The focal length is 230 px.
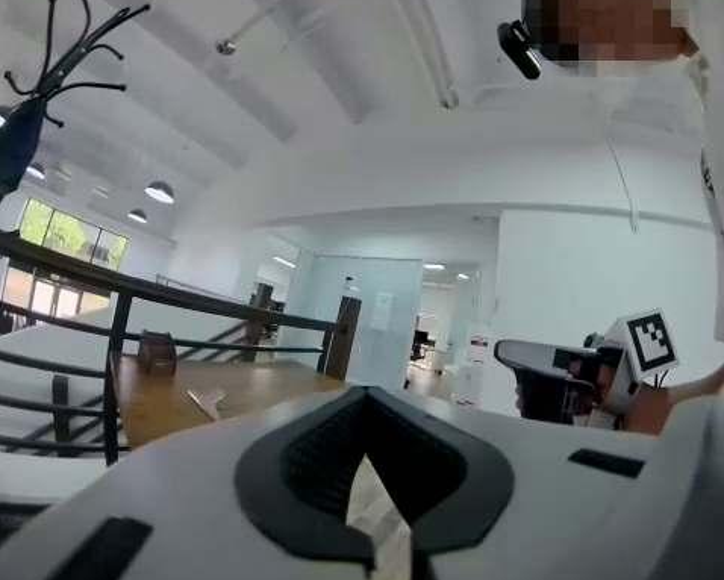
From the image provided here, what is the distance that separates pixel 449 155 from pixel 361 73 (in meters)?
1.54

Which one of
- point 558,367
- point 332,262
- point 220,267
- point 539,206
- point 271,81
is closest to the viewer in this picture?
point 558,367

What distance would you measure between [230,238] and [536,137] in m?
4.96

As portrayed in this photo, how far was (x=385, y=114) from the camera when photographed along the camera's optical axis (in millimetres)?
2449

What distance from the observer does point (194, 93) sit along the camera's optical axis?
238.2 cm

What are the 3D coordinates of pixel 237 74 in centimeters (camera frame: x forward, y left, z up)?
(216.6, 175.6, 295.9)

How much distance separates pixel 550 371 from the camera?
183 millimetres

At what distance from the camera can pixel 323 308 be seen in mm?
4989

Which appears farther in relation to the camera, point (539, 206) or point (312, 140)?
point (312, 140)

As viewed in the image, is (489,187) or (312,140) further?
(312,140)

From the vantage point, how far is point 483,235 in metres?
3.58

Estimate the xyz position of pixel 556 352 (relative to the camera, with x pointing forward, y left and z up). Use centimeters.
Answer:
(18.8, -19.5, -6.6)

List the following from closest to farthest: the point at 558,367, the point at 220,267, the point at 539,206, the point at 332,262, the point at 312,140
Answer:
the point at 558,367, the point at 539,206, the point at 312,140, the point at 220,267, the point at 332,262

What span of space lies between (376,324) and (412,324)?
713 mm

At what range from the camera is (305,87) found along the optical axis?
93.48 inches

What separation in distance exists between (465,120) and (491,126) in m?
0.29

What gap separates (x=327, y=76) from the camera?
6.715ft

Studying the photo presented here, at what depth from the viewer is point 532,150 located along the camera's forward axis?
4.968ft

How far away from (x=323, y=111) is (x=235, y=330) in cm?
340.1

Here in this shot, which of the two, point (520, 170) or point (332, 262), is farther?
point (332, 262)

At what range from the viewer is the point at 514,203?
5.054 ft

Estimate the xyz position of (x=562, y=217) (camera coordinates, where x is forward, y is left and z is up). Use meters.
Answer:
(1.586, -1.788, 0.617)

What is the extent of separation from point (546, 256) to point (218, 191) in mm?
5966
